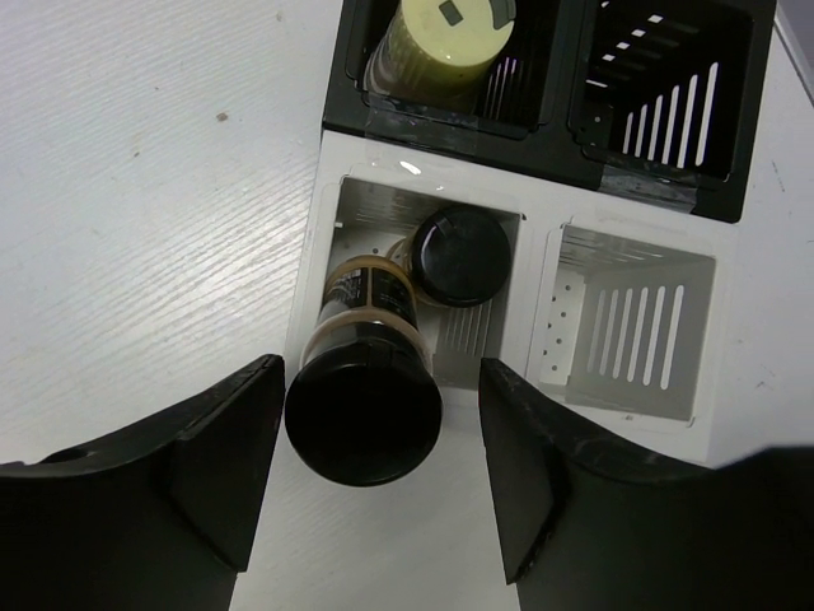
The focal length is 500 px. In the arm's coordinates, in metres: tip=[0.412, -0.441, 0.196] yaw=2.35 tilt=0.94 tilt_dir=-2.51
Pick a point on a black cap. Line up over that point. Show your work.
Black cap: at (365, 401)
Going straight down, the gripper lands at: (379, 366)
Gap right in the image ≈ -0.007 m
Gap up in the image ≈ -0.007 m
Image right, in the arm's axes = (cos(yaw), sin(yaw)) = (cos(2.35), sin(2.35)) = (-0.703, 0.711)
Image up, in the arm's axes = (-sin(yaw), cos(yaw)) = (-0.711, -0.703)
Move = gap right × image right + gap up × image up = -0.007 × (-0.703, 0.711) + (-0.007) × (-0.711, -0.703) = (0.010, 0.000) m
Goal = tip + move = (0.412, -0.441) + (0.010, 0.000) = (0.422, -0.441) m
Distance to move = √(0.010² + 0.000²) = 0.010 m
Lined up before the move (within 0.02 m)? 0.010 < 0.02, so yes
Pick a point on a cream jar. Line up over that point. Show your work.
Cream jar: at (445, 31)
Going straight down, the gripper lands at: (379, 366)
Gap right in the image ≈ 0.032 m
Gap up in the image ≈ 0.127 m
Image right, in the arm's axes = (cos(yaw), sin(yaw)) = (cos(2.35), sin(2.35)) = (-0.703, 0.711)
Image up, in the arm's axes = (-sin(yaw), cos(yaw)) = (-0.711, -0.703)
Move = gap right × image right + gap up × image up = 0.032 × (-0.703, 0.711) + 0.127 × (-0.711, -0.703) = (-0.113, -0.067) m
Goal = tip + move = (0.412, -0.441) + (-0.113, -0.067) = (0.299, -0.508) m
Distance to move = √((-0.113)² + (-0.067)²) = 0.131 m
Lined up before the move (within 0.02 m)? 0.131 ≥ 0.02, so no
